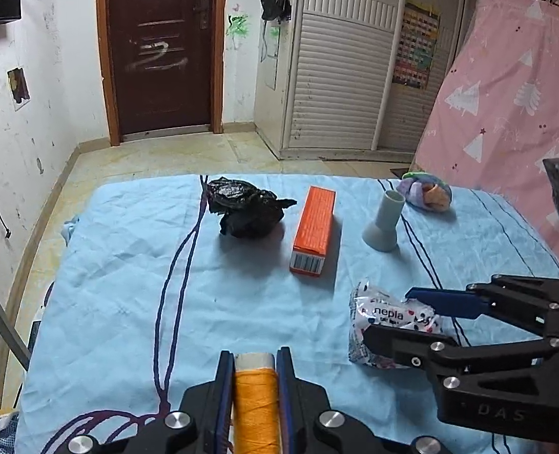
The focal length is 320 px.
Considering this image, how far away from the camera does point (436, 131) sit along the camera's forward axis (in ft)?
5.218

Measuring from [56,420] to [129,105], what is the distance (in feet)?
8.189

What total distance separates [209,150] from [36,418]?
2.193 meters

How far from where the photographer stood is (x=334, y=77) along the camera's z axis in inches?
73.53

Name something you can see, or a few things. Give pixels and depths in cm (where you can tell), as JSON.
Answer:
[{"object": "packet", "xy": [386, 316], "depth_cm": 16.4}, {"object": "orange thread spool", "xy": [256, 426]}, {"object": "crumpled black bag", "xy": [247, 208], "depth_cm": 22.8}, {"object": "orange box", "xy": [315, 231], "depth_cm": 23.2}, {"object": "light-blue tablecloth", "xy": [129, 293], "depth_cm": 19.2}, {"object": "grey funnel-shaped cup", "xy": [383, 226], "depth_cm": 25.9}]

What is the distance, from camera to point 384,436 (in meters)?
0.133

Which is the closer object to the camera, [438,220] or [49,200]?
[438,220]

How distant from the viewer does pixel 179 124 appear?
7.795 ft

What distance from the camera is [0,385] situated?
650 millimetres

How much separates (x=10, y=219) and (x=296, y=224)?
53.80 inches

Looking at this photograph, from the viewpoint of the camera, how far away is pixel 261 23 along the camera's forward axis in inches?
77.37

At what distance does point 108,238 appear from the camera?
23.2 centimetres

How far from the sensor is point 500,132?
4.027 feet

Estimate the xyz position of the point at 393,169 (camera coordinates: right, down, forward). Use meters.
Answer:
(0.864, -0.458, 2.276)

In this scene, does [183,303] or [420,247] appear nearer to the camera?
[183,303]

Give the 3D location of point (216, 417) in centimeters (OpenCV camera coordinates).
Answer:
(-1.6, 5.0, 7.1)

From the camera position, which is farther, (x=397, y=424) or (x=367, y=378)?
(x=367, y=378)

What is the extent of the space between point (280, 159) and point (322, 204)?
75.86 inches
